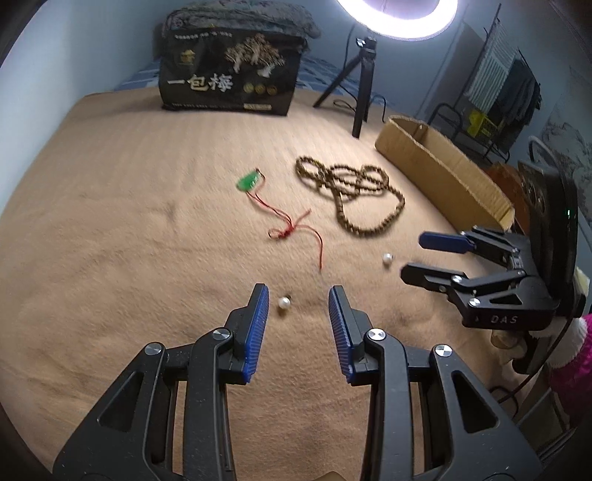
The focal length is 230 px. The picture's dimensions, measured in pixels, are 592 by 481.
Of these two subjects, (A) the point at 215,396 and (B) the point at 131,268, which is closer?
(A) the point at 215,396

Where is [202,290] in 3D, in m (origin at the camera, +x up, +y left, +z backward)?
(-0.040, 0.067, -0.150)

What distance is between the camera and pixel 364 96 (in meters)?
0.353

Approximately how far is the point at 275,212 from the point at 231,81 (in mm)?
261

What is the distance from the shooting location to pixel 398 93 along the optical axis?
162.8cm

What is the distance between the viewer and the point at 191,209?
0.190 meters

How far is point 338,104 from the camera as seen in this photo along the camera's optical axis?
0.481 meters

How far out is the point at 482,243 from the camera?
6.33 inches

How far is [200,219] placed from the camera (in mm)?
186

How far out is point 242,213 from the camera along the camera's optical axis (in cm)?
20.2

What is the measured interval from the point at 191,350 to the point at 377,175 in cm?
30.5

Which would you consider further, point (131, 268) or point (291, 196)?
point (291, 196)

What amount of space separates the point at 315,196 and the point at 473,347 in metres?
0.244

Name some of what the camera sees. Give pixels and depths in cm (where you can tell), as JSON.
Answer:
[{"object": "clothes rack", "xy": [500, 85]}, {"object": "black printed bag", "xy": [229, 74], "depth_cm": 29.4}, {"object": "long brown bead necklace", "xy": [352, 192]}, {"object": "cardboard box", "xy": [437, 163], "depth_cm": 26.2}, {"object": "ring light tripod", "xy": [361, 93]}]

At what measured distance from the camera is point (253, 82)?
31.0 centimetres

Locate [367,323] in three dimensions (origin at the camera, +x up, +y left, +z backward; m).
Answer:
(-0.038, -0.030, -0.088)

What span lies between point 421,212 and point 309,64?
1044 mm

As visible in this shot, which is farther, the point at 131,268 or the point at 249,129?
the point at 249,129
